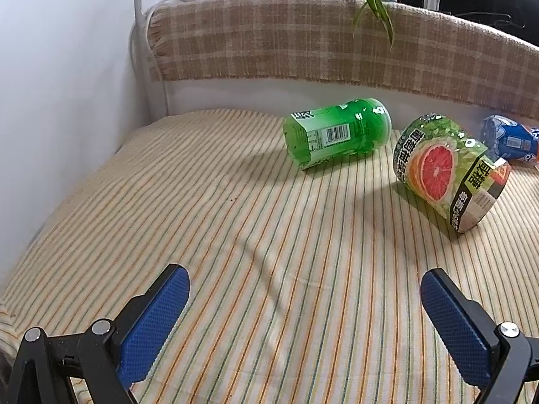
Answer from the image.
Q: In the frame, is the green bottle to the right or to the left of the grapefruit-label cup?
A: left
Q: width of the green bottle less than 3.2 cm? Return a boolean.
A: False
